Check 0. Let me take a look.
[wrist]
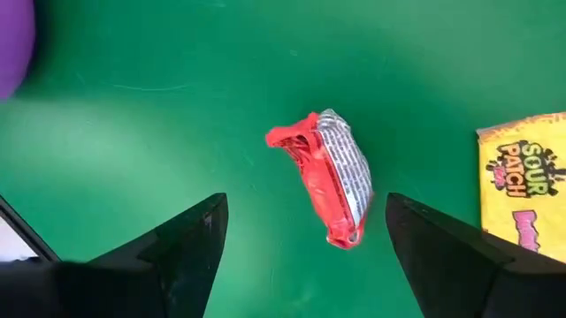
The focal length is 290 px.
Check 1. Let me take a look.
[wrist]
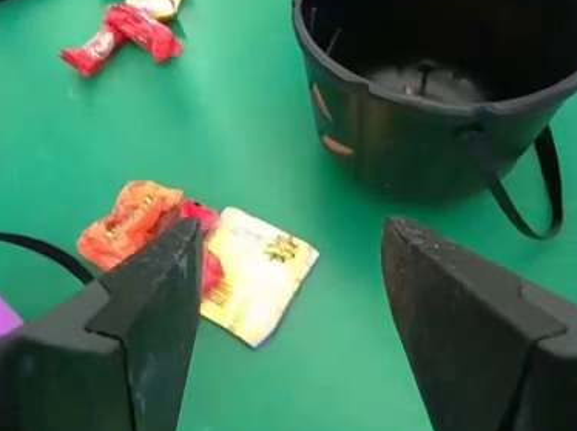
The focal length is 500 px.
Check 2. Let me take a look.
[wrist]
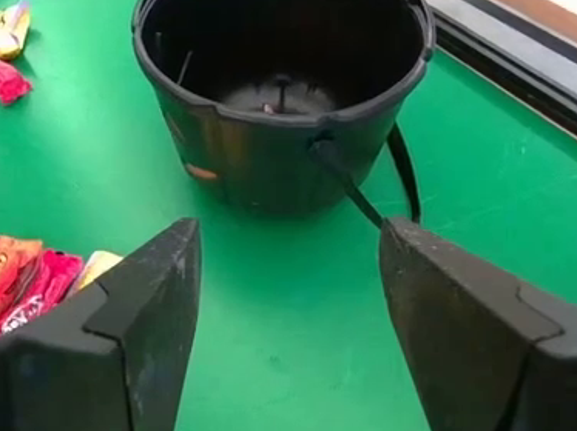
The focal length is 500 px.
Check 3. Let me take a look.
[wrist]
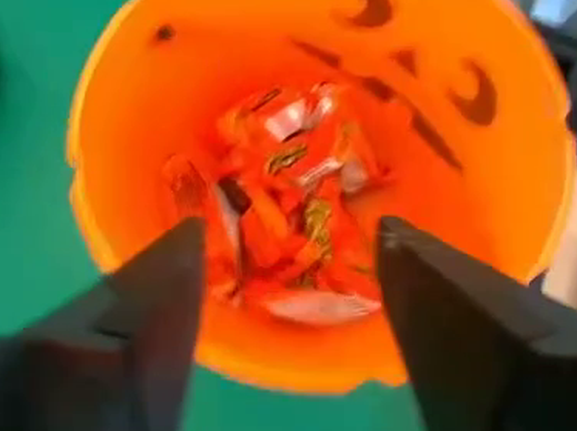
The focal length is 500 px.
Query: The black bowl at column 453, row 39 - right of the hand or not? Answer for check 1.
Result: yes
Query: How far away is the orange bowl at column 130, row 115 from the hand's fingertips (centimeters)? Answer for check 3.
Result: approximately 13.0 cm
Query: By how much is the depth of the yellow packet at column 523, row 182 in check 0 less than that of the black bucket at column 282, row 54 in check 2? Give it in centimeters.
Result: 29.6 cm
